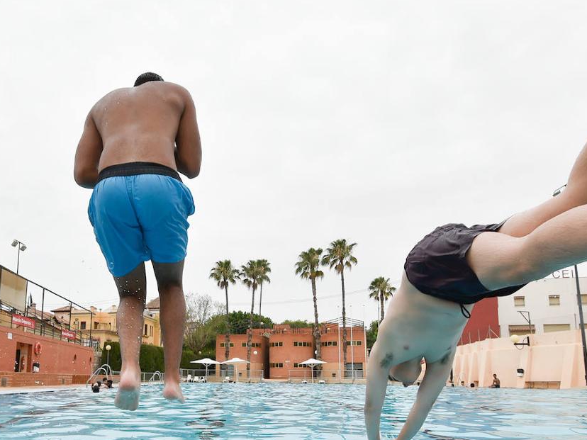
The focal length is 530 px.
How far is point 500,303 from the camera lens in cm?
4548

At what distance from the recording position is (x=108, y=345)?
40.4 meters

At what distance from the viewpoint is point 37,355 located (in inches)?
1028

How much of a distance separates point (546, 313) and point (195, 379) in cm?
2972

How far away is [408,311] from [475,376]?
110 ft

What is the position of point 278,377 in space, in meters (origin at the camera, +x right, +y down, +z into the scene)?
(-1.48, 16.31, 54.76)

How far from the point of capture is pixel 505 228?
2.39 metres

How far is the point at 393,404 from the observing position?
919cm

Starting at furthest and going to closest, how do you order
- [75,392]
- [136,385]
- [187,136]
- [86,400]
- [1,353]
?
1. [1,353]
2. [75,392]
3. [86,400]
4. [187,136]
5. [136,385]

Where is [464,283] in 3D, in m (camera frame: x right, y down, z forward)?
(0.75, 0.28, 2.29)

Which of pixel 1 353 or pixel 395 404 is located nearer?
pixel 395 404

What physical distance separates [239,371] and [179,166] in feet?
172

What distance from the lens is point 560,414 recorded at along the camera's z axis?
6837 mm

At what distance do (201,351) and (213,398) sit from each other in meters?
51.6

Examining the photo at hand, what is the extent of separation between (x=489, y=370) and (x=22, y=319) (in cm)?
2499

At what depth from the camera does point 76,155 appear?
127 inches

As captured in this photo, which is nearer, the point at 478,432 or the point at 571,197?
the point at 571,197

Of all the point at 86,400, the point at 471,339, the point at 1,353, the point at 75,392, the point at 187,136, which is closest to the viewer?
the point at 187,136

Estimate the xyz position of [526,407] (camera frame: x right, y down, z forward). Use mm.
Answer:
(3913, 3142, 8762)

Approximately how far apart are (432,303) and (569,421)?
4246 millimetres

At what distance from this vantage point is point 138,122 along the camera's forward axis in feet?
9.81

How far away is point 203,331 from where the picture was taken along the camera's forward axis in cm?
6355
